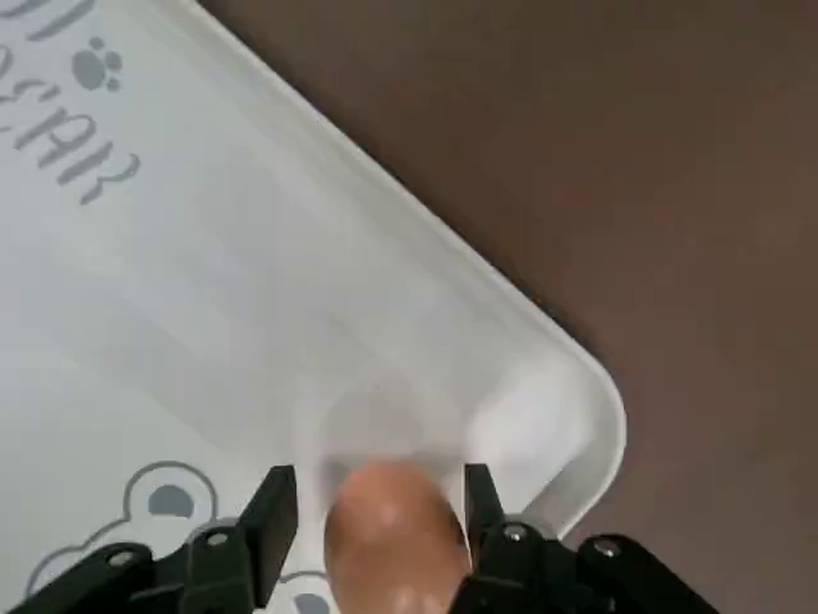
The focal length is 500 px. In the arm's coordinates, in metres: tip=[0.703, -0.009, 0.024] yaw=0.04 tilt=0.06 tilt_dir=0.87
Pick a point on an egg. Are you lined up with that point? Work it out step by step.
Egg: at (396, 553)
Spot straight below the gripper: (383, 482)
Gap right in the image ≈ 0.004 m
Gap up in the image ≈ -0.009 m
Image right, in the arm's axes = (cos(yaw), sin(yaw)) = (cos(0.04), sin(0.04)) = (0.999, 0.040)
Image up, in the arm's axes = (-sin(yaw), cos(yaw)) = (-0.040, 0.999)
Move = gap right · image right + gap up · image up = 0.004 · (0.999, 0.040) + (-0.009) · (-0.040, 0.999) = (0.004, -0.009) m
Target = tip + move = (0.703, -0.009) + (0.004, -0.009) = (0.707, -0.018) m
Length of the move = √(0.004² + (-0.009)²) = 0.010 m
Lined up (within 0.02 m)? 0.010 < 0.02, so yes
